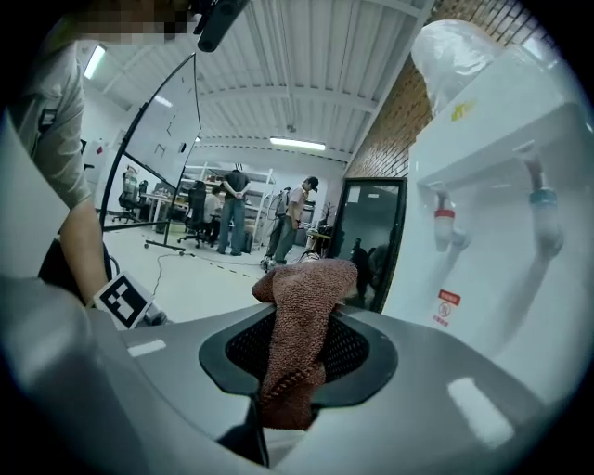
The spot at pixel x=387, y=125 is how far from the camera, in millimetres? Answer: 1166 millimetres
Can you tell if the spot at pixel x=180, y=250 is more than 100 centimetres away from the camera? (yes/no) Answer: yes
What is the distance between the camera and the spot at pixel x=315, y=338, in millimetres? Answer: 73 millimetres
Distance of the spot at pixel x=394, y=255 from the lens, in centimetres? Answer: 58.8 centimetres
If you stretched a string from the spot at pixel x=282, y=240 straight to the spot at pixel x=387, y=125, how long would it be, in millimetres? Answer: 2008 millimetres
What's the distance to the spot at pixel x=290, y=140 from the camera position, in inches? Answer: 106.2 inches
